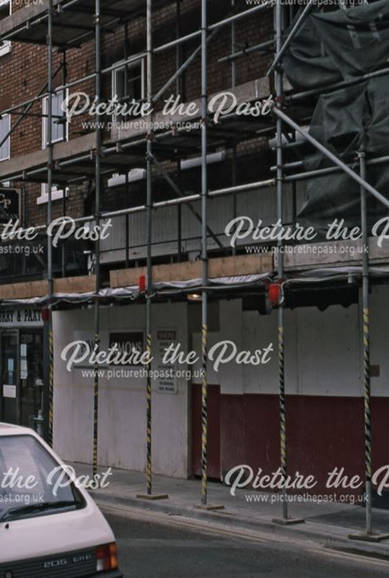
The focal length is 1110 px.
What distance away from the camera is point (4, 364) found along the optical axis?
892 inches

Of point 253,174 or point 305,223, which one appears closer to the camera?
point 305,223

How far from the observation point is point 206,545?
1172 cm

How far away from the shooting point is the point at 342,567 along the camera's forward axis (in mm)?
10586

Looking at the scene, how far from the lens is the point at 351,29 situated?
489 inches

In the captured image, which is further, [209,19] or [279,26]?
[209,19]

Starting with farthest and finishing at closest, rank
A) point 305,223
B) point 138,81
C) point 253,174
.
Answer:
point 138,81 > point 253,174 > point 305,223

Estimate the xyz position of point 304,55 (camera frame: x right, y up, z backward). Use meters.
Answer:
(1.30, 2.76, -12.99)

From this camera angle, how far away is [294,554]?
11299 mm

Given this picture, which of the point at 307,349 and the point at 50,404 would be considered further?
the point at 50,404

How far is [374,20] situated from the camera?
1209 centimetres

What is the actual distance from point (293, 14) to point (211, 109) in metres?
1.82

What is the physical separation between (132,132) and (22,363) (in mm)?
7621

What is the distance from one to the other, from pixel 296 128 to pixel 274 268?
5.41ft

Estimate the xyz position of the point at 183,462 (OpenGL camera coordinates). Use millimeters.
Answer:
(-169, -2603, -16753)

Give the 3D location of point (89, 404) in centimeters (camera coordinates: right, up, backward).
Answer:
(-182, -199, -1917)

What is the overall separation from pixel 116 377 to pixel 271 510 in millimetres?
5468

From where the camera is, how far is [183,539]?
12.2 m

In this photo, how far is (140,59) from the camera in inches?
721

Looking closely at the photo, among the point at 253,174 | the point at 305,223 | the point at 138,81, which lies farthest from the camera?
the point at 138,81

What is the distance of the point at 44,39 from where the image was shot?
19.8 metres

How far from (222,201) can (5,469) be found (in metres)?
9.41

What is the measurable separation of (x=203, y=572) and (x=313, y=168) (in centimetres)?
500
